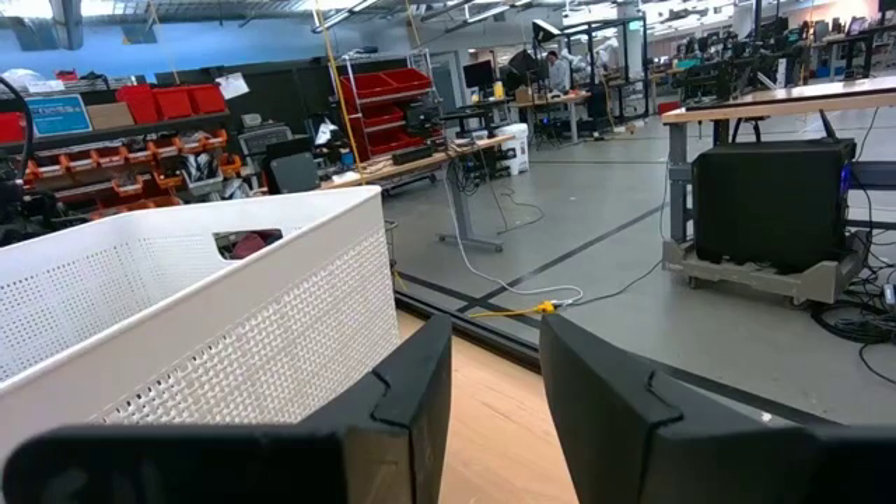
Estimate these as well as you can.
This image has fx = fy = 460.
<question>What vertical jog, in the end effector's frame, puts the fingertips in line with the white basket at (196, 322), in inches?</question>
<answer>You'd move 1.2 inches down.</answer>
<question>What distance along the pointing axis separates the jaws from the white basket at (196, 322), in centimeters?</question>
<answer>It's 5.7 centimeters.</answer>
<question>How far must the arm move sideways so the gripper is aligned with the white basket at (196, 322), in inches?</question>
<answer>Just about 4.2 inches left.</answer>
